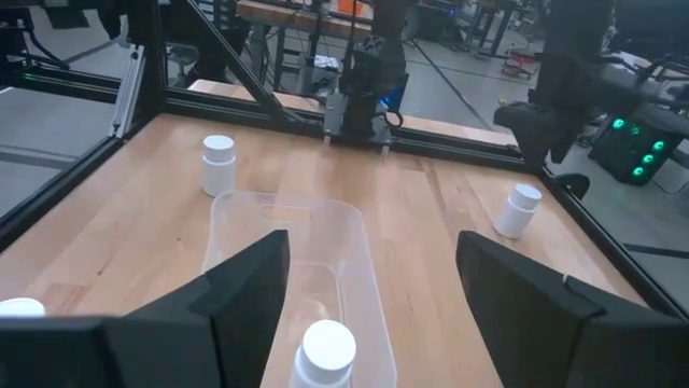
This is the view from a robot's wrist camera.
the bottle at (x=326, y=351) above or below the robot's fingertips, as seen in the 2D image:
below
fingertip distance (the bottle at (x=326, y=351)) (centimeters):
14
